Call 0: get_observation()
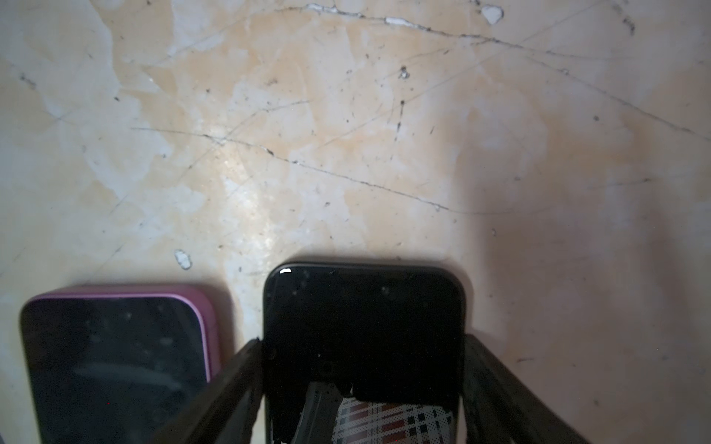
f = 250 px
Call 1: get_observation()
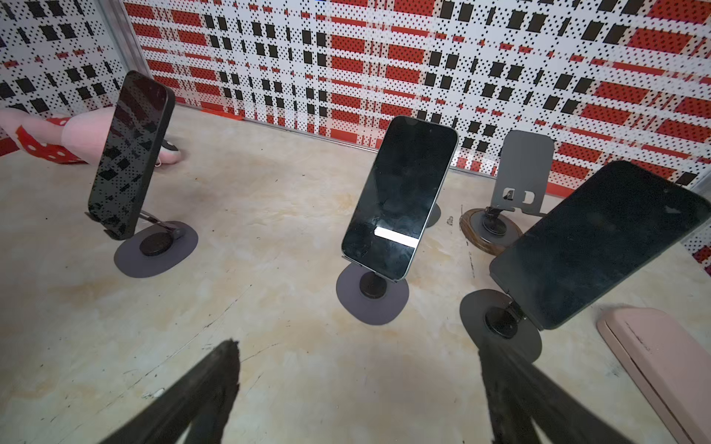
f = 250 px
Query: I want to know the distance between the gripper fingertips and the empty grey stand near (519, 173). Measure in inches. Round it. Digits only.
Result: 13
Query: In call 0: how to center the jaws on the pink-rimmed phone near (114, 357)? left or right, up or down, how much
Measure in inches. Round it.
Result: left by 3, then up by 0
